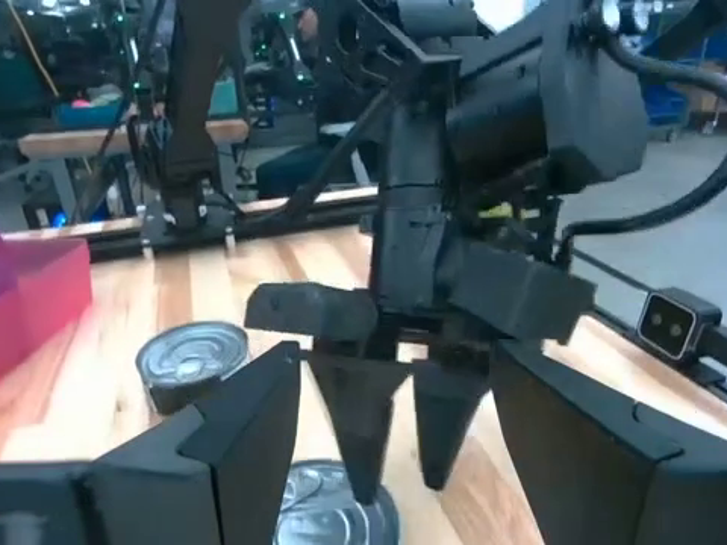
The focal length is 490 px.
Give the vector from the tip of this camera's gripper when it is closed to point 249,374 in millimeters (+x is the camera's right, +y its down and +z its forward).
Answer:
(-29, -2, -24)

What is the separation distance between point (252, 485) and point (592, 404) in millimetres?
52

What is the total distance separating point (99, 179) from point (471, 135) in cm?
253.4

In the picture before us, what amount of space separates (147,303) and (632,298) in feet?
7.30

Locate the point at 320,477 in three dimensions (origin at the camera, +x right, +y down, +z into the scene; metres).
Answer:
(-0.024, 0.112, 0.266)

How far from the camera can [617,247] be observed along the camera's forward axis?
2741mm

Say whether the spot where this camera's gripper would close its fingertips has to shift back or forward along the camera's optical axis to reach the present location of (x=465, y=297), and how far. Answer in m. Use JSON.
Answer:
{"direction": "forward", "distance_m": 0.114}

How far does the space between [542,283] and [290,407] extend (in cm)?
14.8

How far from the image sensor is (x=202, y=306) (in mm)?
516

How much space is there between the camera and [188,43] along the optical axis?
47.1 centimetres

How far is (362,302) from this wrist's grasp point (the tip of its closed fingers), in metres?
0.10

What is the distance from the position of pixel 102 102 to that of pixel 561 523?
2.24 meters

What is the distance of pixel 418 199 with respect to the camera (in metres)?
0.24

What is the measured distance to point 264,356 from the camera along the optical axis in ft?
0.31

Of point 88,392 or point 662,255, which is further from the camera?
point 662,255

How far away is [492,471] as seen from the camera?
0.31 metres

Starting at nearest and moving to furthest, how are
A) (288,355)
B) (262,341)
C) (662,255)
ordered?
(288,355), (262,341), (662,255)

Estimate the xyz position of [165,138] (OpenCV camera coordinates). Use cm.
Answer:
(-23.1, -15.7, 57.1)

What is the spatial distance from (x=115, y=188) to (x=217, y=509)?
2.80 m

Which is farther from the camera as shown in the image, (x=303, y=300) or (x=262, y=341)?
(x=262, y=341)

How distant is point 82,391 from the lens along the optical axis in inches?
15.36

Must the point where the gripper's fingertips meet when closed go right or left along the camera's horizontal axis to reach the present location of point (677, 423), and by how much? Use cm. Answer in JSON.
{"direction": "right", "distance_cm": 3.5}

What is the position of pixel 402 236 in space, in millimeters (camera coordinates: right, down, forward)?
(19, -17, 239)

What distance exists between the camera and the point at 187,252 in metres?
0.66

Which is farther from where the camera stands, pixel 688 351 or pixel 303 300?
pixel 688 351

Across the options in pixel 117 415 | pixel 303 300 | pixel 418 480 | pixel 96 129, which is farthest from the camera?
pixel 96 129

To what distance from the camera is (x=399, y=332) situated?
0.23m
